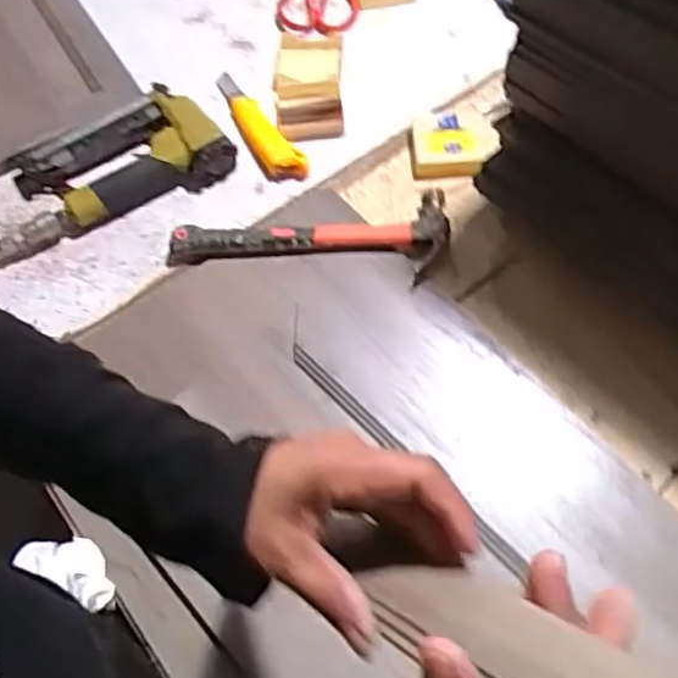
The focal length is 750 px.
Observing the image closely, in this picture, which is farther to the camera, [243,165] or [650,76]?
[243,165]

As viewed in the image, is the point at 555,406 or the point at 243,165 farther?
the point at 243,165

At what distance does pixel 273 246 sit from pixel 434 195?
0.532 ft

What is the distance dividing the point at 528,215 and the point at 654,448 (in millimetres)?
238

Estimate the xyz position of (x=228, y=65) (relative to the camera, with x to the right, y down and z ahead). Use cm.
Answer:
(-12.3, -30.4, 84.1)

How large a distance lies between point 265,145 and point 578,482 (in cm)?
44.1

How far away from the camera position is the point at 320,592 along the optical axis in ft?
1.067

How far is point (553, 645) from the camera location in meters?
0.275

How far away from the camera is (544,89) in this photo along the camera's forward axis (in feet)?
2.083

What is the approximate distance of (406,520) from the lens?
34.2cm

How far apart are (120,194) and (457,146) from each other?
340mm

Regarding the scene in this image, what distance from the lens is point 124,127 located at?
2.548 ft

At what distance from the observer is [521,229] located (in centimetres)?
71.0

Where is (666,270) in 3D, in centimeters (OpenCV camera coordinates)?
(27.4, -5.8, 63.2)

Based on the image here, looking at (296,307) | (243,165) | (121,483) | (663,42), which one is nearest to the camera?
(121,483)

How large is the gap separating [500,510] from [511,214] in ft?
0.913

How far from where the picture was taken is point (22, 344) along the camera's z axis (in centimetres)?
40.1

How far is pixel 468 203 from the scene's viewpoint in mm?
747

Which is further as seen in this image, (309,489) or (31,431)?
(31,431)

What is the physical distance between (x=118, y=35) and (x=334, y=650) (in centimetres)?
70.8

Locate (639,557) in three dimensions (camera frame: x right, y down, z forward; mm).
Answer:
(231, 168, 577)

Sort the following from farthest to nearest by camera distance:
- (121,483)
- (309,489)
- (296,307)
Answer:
(296,307) > (121,483) > (309,489)

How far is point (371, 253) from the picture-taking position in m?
0.722
